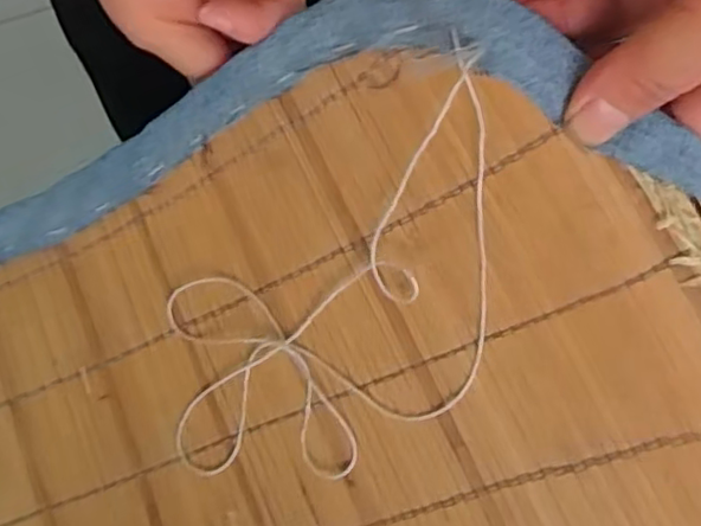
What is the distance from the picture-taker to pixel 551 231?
23.4 cm

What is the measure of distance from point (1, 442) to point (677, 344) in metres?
0.27

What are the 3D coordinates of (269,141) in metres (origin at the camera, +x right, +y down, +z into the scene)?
(-0.031, -0.046, 0.284)

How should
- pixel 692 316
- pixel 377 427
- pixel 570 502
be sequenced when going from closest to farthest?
pixel 692 316 < pixel 570 502 < pixel 377 427

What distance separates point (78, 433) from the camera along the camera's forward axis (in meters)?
0.32

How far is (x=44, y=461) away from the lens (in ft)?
1.03

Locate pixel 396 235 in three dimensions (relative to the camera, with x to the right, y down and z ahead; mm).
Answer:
(16, -10, 267)

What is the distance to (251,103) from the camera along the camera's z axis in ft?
0.93

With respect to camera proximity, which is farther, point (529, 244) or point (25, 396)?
point (25, 396)

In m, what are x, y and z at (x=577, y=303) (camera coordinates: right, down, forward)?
(0.072, 0.013, 0.236)

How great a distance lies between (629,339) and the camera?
228 mm

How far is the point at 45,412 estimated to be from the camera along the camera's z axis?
1.050 ft

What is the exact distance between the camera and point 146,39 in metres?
0.29

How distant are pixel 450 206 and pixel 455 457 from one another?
9.2cm

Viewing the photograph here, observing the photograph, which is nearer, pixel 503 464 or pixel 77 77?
pixel 503 464

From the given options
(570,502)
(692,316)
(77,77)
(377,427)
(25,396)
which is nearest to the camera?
(692,316)

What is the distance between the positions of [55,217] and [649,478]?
262mm

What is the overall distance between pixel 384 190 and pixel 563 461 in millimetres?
113

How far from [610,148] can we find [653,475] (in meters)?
0.10

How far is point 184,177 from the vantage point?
0.31 metres

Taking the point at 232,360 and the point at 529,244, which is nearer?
the point at 529,244

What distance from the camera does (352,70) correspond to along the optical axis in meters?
0.26

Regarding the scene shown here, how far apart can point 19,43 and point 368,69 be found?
0.89 metres
